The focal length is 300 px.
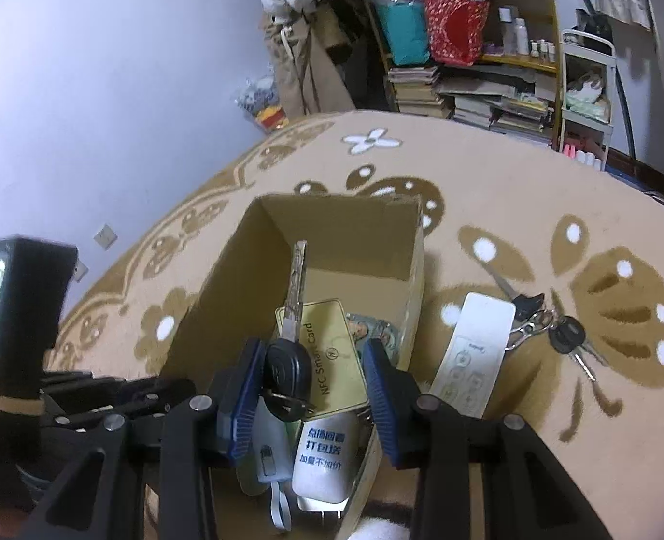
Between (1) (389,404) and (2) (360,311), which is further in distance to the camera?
(2) (360,311)

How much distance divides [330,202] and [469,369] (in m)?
0.172

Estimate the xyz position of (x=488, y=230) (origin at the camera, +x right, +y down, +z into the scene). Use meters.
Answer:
(0.172, -0.042, 0.292)

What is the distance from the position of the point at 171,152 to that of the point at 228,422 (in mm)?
1333

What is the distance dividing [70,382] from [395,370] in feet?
0.598

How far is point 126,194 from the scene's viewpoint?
3.339ft

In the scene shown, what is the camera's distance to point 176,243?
0.459m

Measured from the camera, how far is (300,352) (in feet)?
0.364

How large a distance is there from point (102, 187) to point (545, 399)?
142.0 cm

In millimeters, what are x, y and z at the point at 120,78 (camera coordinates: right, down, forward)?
(-833, -777, 774)

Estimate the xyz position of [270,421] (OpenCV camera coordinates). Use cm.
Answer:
(-4.6, 11.7, 20.5)

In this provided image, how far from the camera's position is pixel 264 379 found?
0.110 meters

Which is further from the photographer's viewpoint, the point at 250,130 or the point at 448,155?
the point at 250,130

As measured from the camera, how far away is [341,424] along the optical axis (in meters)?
0.180

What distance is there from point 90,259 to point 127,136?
22.06 inches

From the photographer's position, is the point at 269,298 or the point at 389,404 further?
the point at 269,298

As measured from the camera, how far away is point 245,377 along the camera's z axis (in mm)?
89

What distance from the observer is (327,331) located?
130mm

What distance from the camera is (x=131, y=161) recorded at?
0.977 m

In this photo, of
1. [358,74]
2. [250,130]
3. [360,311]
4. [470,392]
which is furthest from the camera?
[250,130]

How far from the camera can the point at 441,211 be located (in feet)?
1.066

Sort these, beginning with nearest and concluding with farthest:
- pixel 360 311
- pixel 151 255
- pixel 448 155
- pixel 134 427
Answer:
pixel 134 427
pixel 360 311
pixel 448 155
pixel 151 255

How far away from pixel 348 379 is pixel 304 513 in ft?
0.517
